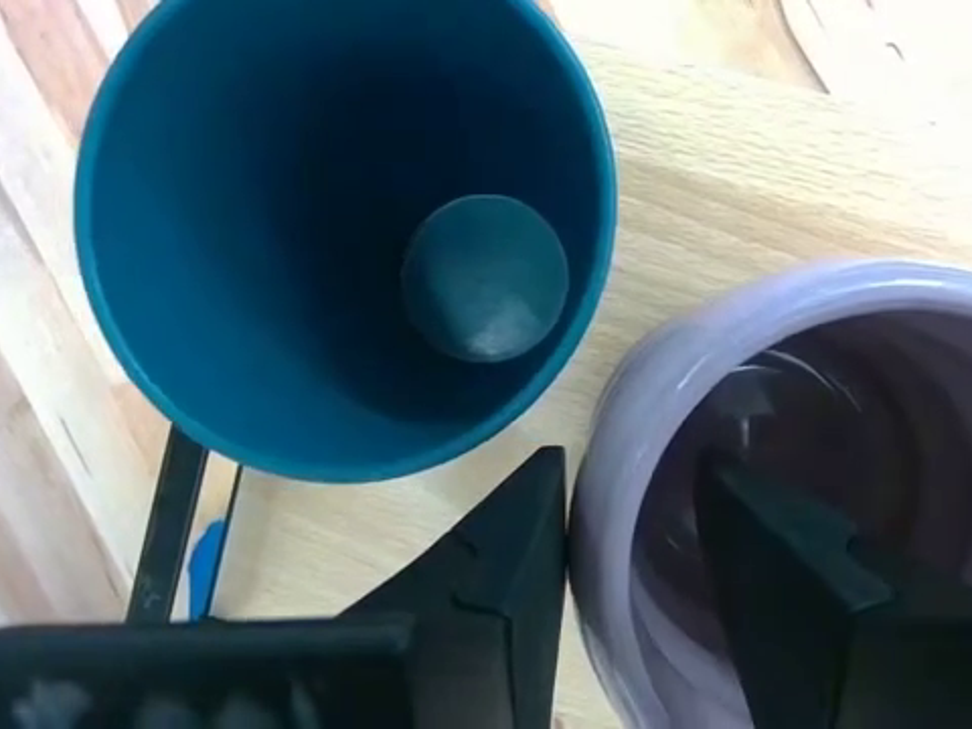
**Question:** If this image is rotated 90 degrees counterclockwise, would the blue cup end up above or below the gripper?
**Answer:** Below

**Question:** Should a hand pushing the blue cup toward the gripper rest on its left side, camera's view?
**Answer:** Yes

